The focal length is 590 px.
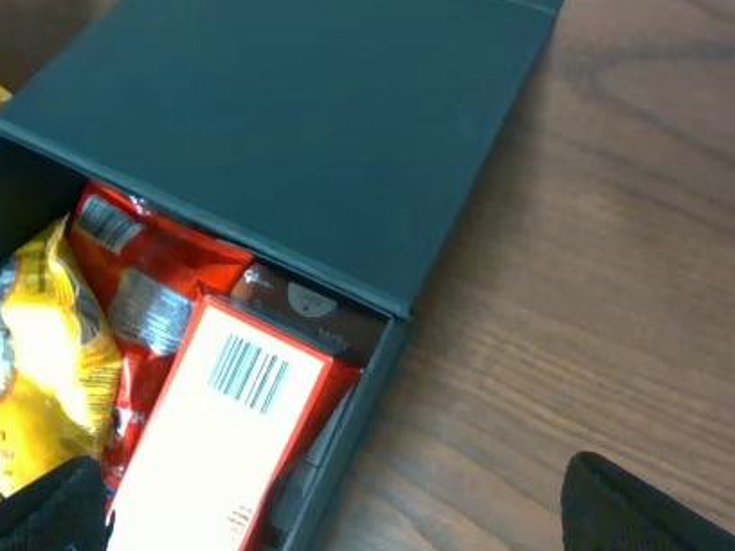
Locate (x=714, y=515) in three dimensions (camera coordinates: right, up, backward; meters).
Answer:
(0.154, -0.107, -0.268)

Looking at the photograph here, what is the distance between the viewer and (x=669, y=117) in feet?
0.94

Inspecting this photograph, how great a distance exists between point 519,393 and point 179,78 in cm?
21.8

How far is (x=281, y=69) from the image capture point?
272 mm

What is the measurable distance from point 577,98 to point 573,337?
0.12 m

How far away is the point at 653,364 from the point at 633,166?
9.3 cm

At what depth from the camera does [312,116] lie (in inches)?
10.21

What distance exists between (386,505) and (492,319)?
0.10 metres

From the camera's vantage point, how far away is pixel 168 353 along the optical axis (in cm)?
26.9

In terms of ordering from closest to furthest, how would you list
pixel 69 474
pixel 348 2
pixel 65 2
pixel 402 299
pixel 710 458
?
1. pixel 69 474
2. pixel 402 299
3. pixel 710 458
4. pixel 348 2
5. pixel 65 2

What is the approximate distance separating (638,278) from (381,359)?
137 mm

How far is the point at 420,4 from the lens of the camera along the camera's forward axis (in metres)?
0.30

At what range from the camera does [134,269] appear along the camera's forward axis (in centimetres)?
27.4

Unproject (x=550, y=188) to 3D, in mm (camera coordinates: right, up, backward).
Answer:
(88, 42, -291)

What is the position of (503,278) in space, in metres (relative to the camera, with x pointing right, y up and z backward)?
(0.065, -0.001, -0.290)

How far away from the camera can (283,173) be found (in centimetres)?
24.3

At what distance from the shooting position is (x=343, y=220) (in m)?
0.23

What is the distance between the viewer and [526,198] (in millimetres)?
292

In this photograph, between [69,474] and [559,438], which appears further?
[559,438]

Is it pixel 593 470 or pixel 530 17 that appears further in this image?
pixel 530 17

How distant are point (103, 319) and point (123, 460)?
0.07 metres

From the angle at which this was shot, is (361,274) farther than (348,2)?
No

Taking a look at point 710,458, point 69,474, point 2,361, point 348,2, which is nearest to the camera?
point 69,474
